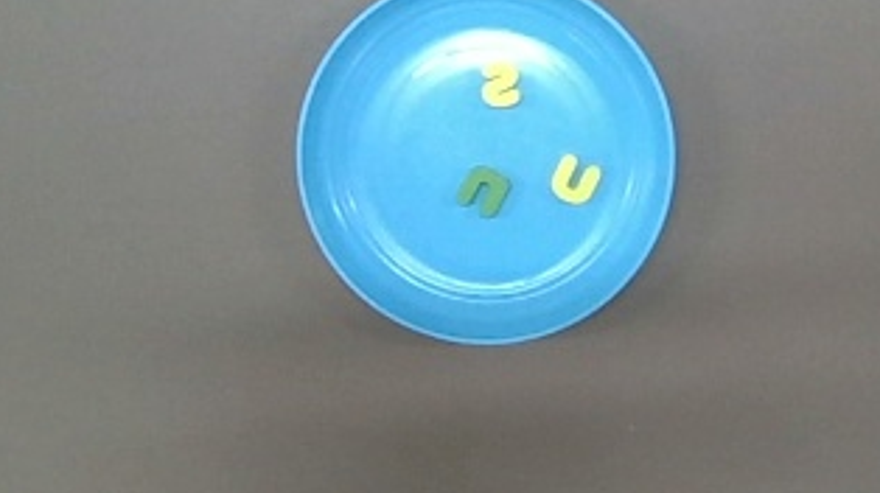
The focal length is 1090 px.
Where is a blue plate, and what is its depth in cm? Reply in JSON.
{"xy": [486, 147], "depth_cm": 58.7}
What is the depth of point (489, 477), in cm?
61.1
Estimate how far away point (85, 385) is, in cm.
59.7
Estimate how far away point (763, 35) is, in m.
0.592
